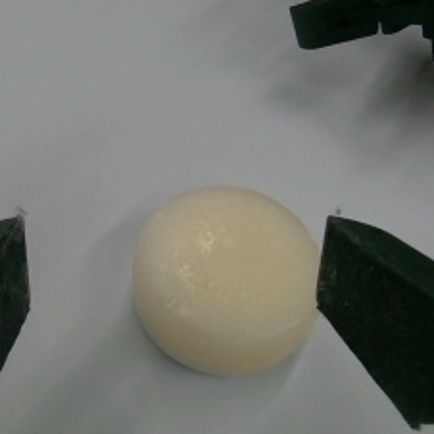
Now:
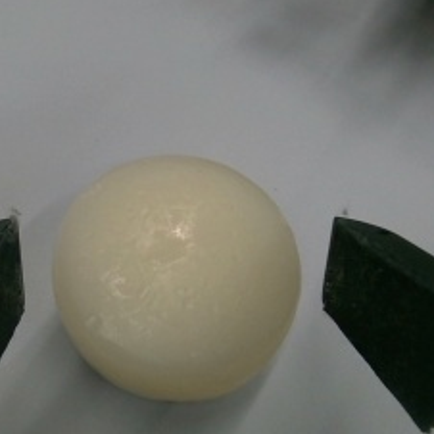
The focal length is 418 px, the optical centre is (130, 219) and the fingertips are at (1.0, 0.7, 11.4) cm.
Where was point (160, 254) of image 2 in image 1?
[219, 257]
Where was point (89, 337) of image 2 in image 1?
[167, 316]
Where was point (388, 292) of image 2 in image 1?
[380, 291]
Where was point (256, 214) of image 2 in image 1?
[289, 228]
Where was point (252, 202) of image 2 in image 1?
[285, 220]
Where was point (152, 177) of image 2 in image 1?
[209, 201]
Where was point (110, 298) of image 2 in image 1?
[185, 288]
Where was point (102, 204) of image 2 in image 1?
[173, 220]
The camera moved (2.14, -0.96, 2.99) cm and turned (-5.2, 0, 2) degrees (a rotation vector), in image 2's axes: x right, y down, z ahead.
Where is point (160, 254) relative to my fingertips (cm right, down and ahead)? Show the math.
Match in image 1: (219, 257)
Lens distortion: small
With the camera's turn undone = (219, 257) rotated by (5.2, 0, -2) degrees = (219, 216)
Shift in x = 219 - 160 = 59 px
Pixels from centre = 219 - 130 = 89 px
Depth = (focal length * move right - pixels from centre * move ahead) / shift = (418 * 2.14 - 89 * 2.99) / 59 = (894.52 - 266.11) / 59 = 628.41 / 59 = 10.7 cm
Right of the camera = (x - centre x) * depth / focal length = (160 - 130) * 10.7 / 418 = 0.8 cm
Down from the camera = (y - centre y) * depth / focal length = (254 - 219) * 10.7 / 418 = 0.9 cm
Offset = (right, down, depth) - fingertips = (0.8, 0.9, 10.7) - (1.0, 0.7, 11.4) = (-0.2, 0.2, -0.7) cm
Between the fingers? yes
